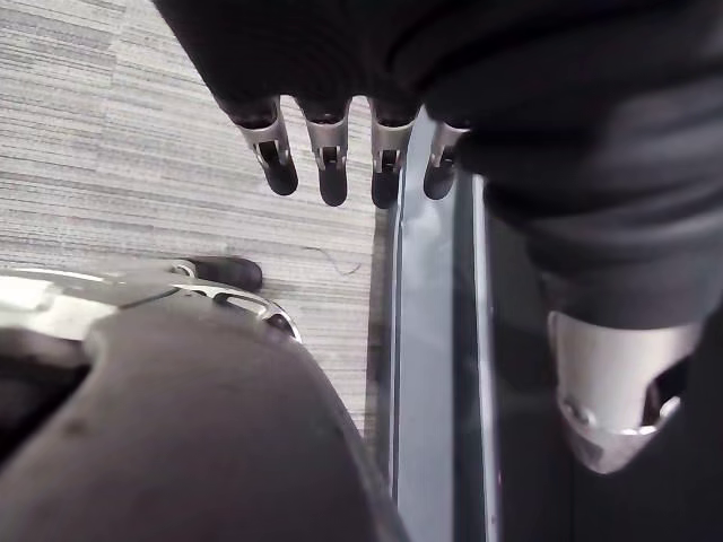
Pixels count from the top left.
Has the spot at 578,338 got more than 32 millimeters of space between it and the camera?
Yep
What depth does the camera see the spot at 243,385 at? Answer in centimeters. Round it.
11 centimeters
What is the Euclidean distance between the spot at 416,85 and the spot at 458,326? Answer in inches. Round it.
20 inches
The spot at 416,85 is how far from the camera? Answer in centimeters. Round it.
7 centimeters
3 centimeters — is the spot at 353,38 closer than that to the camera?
Nope
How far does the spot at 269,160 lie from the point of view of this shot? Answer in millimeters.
141 millimeters
